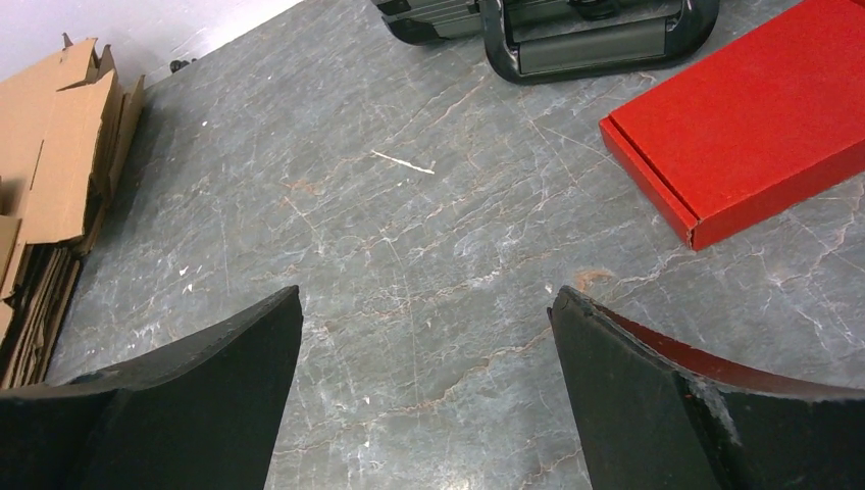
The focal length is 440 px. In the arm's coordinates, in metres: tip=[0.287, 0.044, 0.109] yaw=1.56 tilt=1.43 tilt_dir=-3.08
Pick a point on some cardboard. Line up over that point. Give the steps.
Cardboard: at (736, 140)
Going straight down, the gripper lands at: (513, 366)
Offset right in the image ~ 0.123 m
Offset up in the image ~ 0.083 m
Image right, in the arm's axes = (cos(yaw), sin(yaw)) = (cos(1.56), sin(1.56)) = (0.011, 1.000)
Image up, in the arm's axes = (-sin(yaw), cos(yaw)) = (-1.000, 0.011)
Move = offset right * image right + offset up * image up = 0.123 * (0.011, 1.000) + 0.083 * (-1.000, 0.011) = (-0.082, 0.124) m
New position = tip + move = (0.287, 0.044) + (-0.082, 0.124) = (0.205, 0.168) m
Length of the move = sqrt((-0.082)**2 + 0.124**2) = 0.149 m
Lined up before moving (within 0.02 m)? 0.149 >= 0.02, so no
